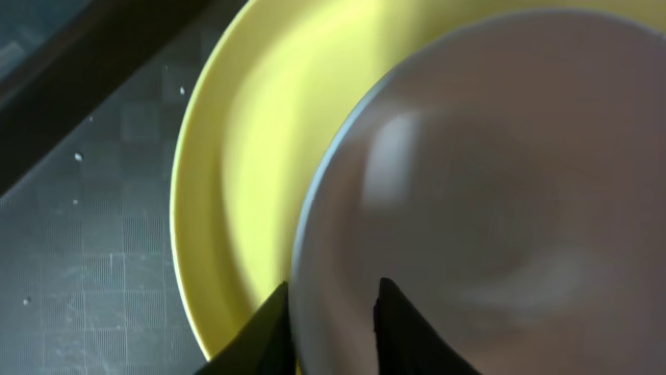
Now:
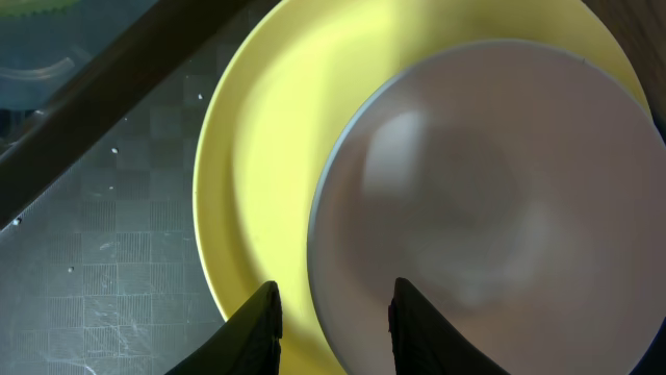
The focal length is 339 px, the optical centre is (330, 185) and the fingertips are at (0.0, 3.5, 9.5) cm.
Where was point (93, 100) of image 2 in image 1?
[48, 95]
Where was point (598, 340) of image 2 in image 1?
out of view
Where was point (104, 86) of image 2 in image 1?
[62, 78]
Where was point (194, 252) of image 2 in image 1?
[174, 279]
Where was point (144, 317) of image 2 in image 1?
[117, 355]
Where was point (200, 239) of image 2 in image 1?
[179, 265]
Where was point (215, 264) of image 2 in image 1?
[199, 296]
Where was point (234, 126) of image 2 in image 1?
[222, 130]
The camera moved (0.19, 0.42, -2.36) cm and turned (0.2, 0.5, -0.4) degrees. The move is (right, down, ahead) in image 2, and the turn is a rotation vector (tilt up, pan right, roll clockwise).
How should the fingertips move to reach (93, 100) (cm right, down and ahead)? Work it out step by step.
Match in image 1: (48, 95)
Lens distortion: small
With the camera's turn undone = (48, 95) rotated by (-0.2, -0.5, 0.4) degrees = (44, 94)
Shift in x = 44 − 93 = -49 px
Pixels from centre = 44 − 330 = -286 px
Depth = (focal length × move right − pixels from centre × move ahead) ÷ shift = (339 × 0.19 − (-286) × (-2.36)) ÷ (-49) = (64.41 − 674.96) ÷ (-49) = -610.55 ÷ (-49) = 12.5 cm
Right of the camera = (x − centre x) × depth ÷ focal length = (93 − 330) × 12.5 ÷ 339 = -8.7 cm
Down from the camera = (y − centre y) × depth ÷ focal length = (100 − 185) × 12.5 ÷ 339 = -3.1 cm
From the fingertips = (right, down, depth) − fingertips = (-8.7, -3.1, 12.5) − (0.0, 3.5, 9.5) = (-8.7, -6.6, 3.0) cm
Between the fingers? no
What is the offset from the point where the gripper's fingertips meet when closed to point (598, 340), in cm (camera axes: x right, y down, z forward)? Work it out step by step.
Match in image 1: out of view, so can't triangulate
Depth ≈ 12.4 cm
Right of the camera ≈ 10.0 cm
Down from the camera ≈ 5.7 cm
From the fingertips = (right, down, depth) − fingertips = (10.0, 5.7, 12.4) − (0.0, 3.5, 9.5) = (10.0, 2.2, 2.9) cm
Between the fingers? no
